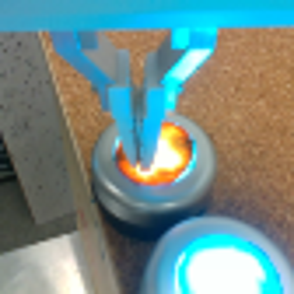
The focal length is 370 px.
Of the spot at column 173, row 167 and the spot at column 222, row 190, the spot at column 173, row 167 is higher.
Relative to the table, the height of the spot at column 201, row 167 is 0.038 meters.
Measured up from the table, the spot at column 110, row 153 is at 0.039 meters.
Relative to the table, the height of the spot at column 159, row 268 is 0.039 meters.
